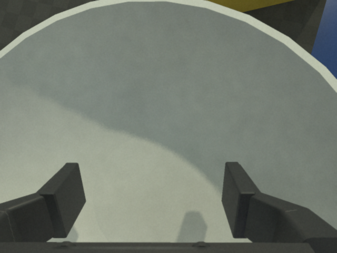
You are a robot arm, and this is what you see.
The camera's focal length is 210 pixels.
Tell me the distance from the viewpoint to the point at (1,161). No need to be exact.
117 mm.
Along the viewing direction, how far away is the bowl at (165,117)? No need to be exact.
133 mm.
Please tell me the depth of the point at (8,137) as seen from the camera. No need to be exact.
116 mm.
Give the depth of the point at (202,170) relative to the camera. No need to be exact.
129 mm.
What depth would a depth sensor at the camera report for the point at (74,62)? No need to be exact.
112 mm.
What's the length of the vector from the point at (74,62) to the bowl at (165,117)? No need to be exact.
61 mm.
